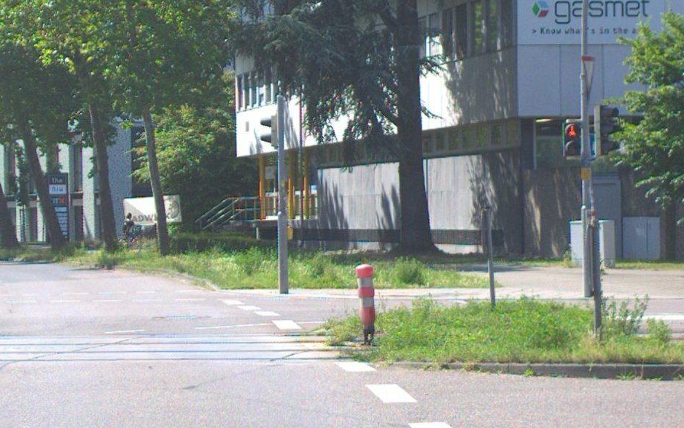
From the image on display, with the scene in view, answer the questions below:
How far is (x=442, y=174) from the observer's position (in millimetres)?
69095

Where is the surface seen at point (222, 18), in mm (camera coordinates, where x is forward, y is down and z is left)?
(71883, -5581, 3423)

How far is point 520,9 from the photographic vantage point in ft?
224

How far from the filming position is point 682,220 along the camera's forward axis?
202 ft

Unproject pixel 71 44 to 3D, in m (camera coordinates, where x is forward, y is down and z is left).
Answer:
(70.06, -4.72, 7.61)

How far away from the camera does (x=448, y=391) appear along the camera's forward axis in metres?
18.9

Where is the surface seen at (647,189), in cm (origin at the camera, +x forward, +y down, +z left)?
(6383, -62, -776)

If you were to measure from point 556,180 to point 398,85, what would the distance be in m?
5.38

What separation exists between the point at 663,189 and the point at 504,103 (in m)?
8.29

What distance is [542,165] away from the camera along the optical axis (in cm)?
6839

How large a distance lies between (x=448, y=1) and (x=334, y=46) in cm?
1205

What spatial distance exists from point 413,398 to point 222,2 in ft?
162

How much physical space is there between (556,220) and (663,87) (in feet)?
14.9

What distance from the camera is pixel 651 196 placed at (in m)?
63.6

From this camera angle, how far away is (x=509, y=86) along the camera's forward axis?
69923mm

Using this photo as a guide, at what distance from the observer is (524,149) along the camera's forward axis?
7005cm

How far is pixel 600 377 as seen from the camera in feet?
65.2
